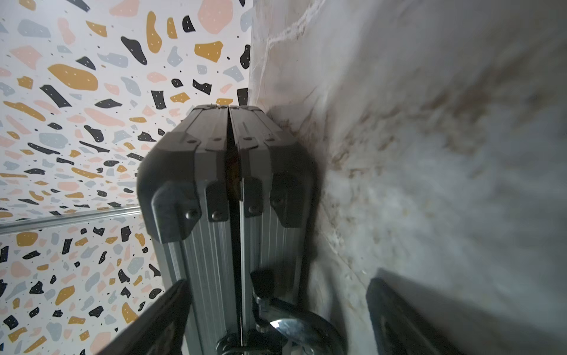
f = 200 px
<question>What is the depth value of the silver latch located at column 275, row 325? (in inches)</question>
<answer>5.3 inches</answer>
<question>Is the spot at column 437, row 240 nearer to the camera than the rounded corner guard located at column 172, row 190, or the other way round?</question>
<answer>the spot at column 437, row 240</answer>
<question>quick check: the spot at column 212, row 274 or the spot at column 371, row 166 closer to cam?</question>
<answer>the spot at column 371, row 166</answer>
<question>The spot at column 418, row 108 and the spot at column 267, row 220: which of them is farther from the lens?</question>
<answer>the spot at column 267, row 220</answer>
